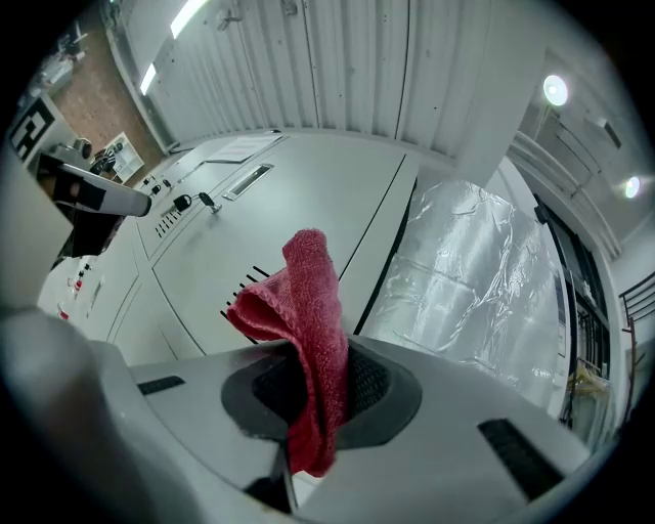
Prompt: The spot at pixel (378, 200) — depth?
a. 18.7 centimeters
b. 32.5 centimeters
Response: a

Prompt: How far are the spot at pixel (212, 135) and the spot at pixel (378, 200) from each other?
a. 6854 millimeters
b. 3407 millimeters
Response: b

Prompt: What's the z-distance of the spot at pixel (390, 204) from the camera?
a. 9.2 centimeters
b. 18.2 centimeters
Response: b

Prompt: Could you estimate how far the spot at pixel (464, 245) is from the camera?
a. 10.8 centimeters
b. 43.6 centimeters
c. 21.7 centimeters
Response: c

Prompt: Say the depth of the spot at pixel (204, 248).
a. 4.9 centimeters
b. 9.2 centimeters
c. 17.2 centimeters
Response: c

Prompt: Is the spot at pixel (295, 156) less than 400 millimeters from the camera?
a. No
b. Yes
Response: b

